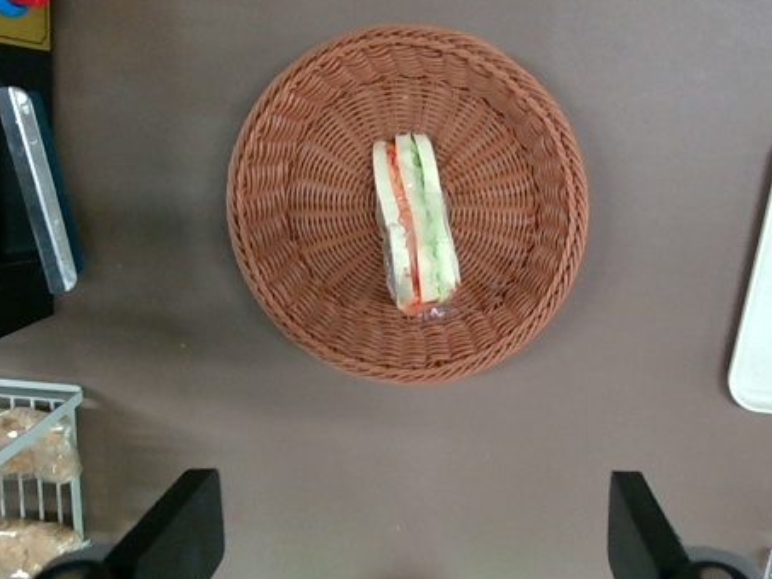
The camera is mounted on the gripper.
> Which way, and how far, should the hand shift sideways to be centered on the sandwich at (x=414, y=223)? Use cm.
About 2.7 centimeters left.
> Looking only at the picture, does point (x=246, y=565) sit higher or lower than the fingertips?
Point (x=246, y=565) is lower in the picture.
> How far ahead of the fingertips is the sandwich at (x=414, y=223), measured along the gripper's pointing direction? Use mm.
About 346 millimeters.
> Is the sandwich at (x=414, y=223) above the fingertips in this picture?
Yes.
